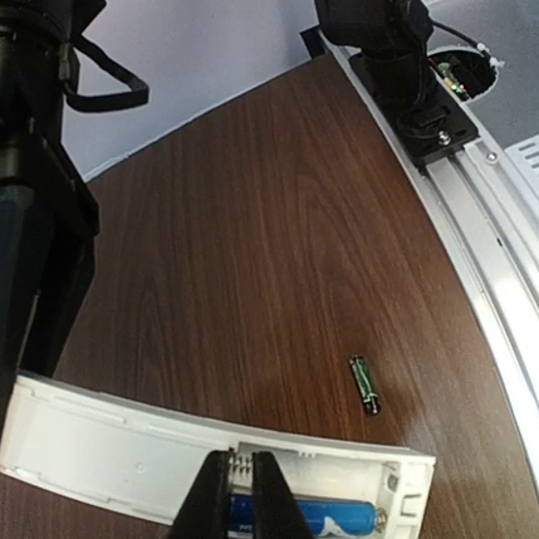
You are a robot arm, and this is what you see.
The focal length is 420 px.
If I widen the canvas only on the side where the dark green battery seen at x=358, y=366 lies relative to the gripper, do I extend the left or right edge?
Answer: right
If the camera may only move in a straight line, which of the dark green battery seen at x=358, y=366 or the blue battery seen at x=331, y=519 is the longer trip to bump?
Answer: the dark green battery
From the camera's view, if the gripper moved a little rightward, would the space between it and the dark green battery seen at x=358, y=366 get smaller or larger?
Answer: smaller
